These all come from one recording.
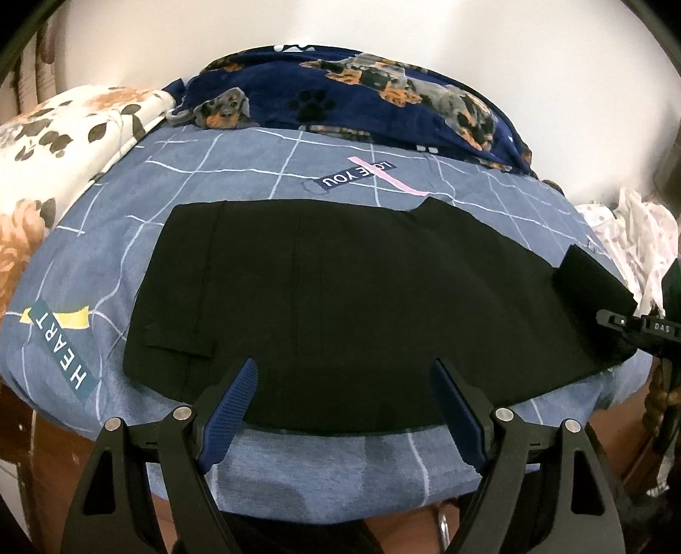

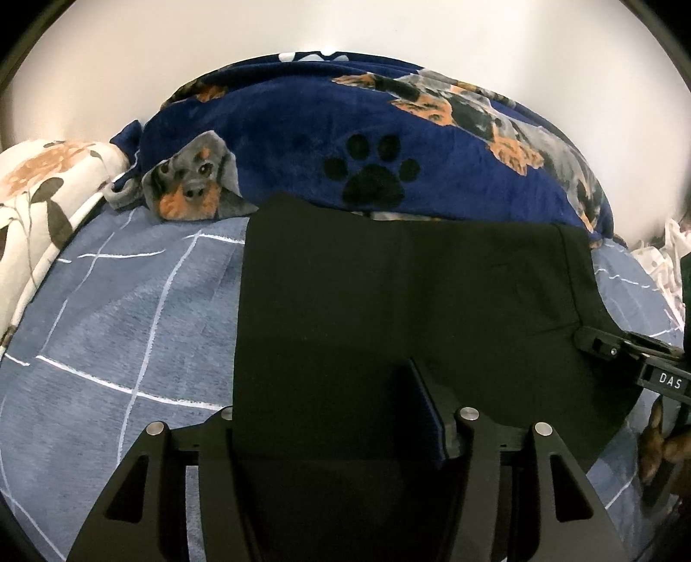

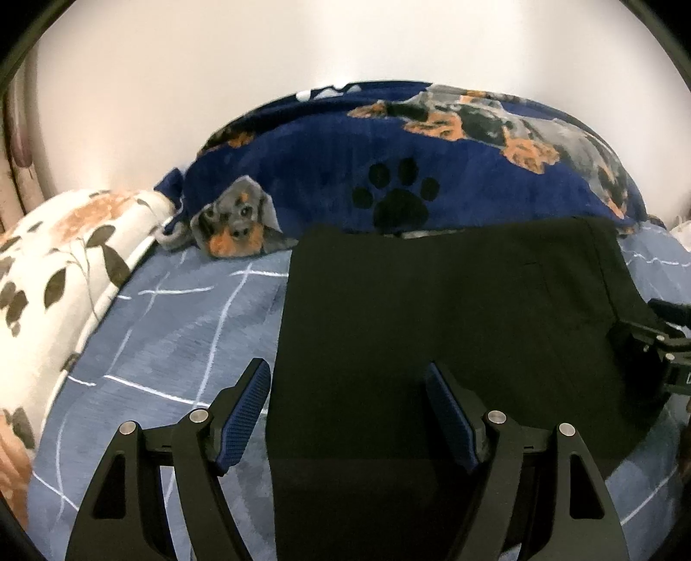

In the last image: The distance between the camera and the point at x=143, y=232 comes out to 27 cm.
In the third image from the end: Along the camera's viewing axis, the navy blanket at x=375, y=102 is 40 cm out.
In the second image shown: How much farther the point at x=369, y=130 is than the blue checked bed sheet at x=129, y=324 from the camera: 6 cm.
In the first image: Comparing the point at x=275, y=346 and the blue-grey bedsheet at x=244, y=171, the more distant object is the blue-grey bedsheet at x=244, y=171.
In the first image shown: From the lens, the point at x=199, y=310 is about 16 cm away.
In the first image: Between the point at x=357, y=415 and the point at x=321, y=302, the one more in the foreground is the point at x=357, y=415.
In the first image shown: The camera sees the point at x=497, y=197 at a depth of 41 cm.
